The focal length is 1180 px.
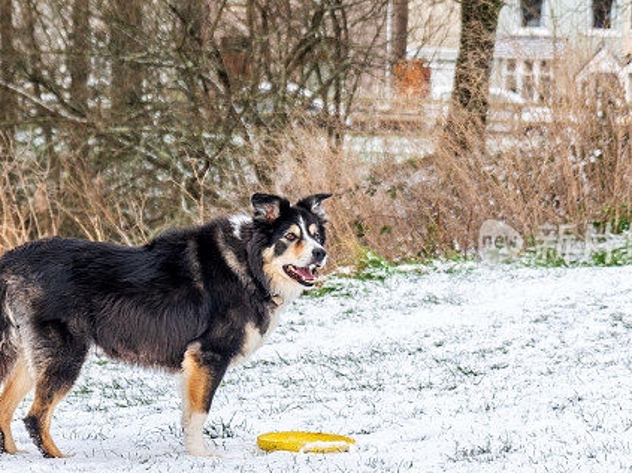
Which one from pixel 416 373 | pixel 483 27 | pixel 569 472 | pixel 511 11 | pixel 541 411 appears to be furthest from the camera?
pixel 511 11

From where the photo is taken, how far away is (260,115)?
1478 cm

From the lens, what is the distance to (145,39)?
588 inches

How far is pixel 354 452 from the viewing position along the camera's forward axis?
5.78 metres

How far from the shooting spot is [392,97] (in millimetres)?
13999

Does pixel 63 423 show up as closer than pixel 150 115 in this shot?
Yes

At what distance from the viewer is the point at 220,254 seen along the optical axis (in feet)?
19.3

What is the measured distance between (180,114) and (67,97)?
1981 mm

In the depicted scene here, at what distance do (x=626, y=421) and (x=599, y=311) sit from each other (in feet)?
9.79

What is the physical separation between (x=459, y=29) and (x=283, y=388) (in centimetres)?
1092

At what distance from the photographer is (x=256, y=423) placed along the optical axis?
6.75 metres

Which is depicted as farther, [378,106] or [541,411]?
[378,106]

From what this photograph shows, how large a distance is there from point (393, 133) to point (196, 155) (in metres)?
2.74

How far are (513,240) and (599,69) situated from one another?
2.07 metres

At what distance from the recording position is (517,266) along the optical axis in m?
11.3

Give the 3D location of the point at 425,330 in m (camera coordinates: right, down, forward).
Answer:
(0.82, 0.71, 9.05)

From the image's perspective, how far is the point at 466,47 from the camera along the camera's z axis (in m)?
14.2

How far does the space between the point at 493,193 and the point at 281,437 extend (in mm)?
6560

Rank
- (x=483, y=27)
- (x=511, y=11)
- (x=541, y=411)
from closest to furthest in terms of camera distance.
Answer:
(x=541, y=411), (x=483, y=27), (x=511, y=11)

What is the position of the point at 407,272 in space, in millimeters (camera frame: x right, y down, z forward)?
(846, 335, 11178)

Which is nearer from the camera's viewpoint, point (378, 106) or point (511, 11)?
point (378, 106)

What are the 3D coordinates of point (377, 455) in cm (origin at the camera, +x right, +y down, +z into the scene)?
(29, 105, 570)

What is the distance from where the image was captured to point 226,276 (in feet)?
19.1
